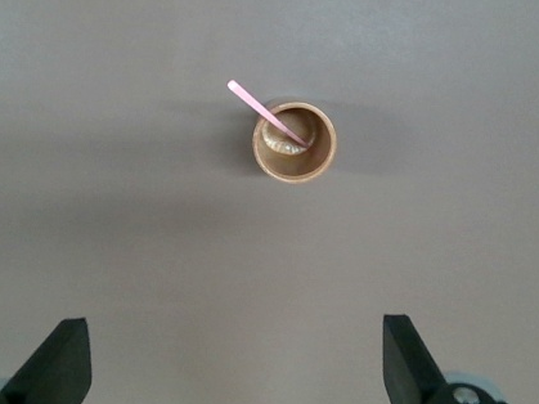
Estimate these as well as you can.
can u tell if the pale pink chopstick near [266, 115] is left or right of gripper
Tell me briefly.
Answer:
right
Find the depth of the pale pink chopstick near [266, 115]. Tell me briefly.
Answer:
I'd estimate 48.8 cm.
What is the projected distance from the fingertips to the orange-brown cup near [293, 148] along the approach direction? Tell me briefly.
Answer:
43.7 cm ahead.
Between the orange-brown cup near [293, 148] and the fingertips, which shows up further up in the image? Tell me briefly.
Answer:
The orange-brown cup near [293, 148] is further up in the image.
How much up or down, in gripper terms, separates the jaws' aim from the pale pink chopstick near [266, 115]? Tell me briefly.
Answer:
Target offset 4.9 cm up.
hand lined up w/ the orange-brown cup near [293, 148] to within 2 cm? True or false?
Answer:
false
